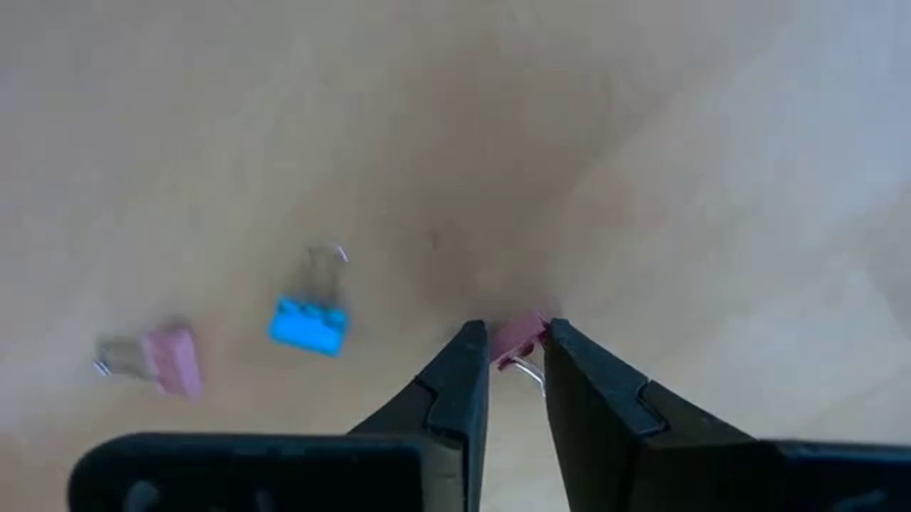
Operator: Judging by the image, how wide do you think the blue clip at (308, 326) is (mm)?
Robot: 11 millimeters
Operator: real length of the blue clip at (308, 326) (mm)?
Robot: 17 millimeters
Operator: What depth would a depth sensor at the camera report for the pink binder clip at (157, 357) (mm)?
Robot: 113 millimeters
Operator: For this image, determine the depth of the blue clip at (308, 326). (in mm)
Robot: 109 millimeters
